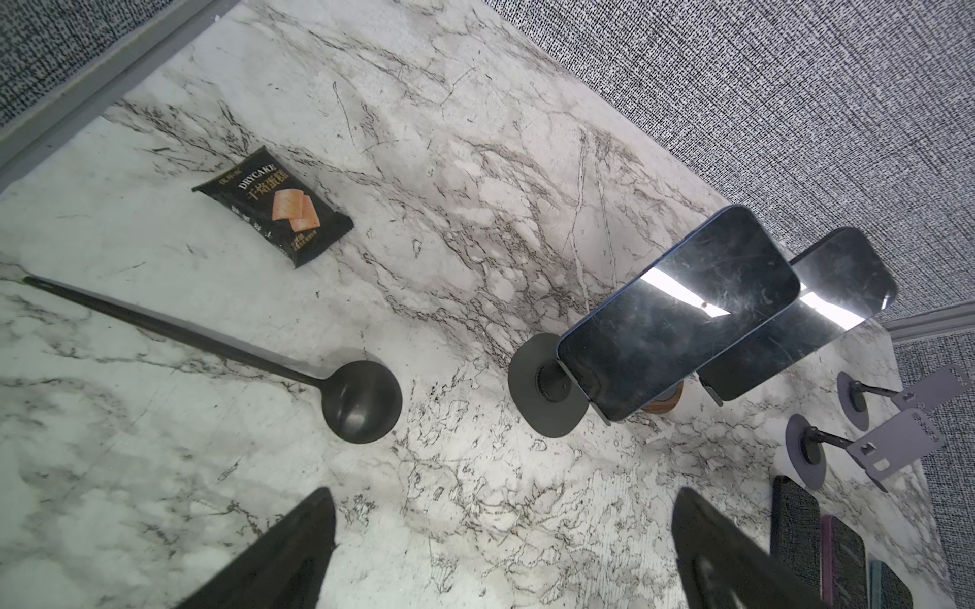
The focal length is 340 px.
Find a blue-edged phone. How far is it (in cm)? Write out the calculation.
Location: (722, 282)
Opposite edges: (644, 270), (710, 360)
Size in the image = sqrt((710 - 644)**2 + (360 - 270)**2) = 112 px
Actual size ~ 6.8 cm
Depth = focal length * actual size / size in the image = 340 * 6.8 / 112 = 20.6 cm
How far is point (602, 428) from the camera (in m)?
0.309
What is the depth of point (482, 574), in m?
0.232
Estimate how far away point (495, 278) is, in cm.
30.5
